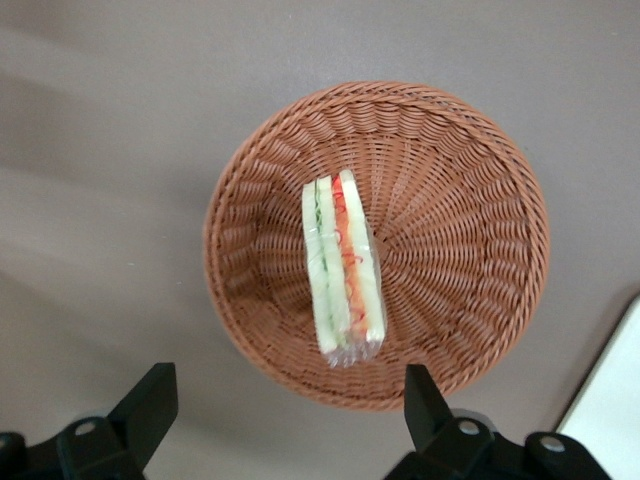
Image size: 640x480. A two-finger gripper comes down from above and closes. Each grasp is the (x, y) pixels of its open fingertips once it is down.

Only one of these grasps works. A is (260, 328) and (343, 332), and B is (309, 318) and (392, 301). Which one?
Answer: B

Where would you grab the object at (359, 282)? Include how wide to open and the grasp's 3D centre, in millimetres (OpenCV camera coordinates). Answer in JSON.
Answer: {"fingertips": [[289, 295], [401, 267]], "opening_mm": 88, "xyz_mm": [16, 28, 295]}

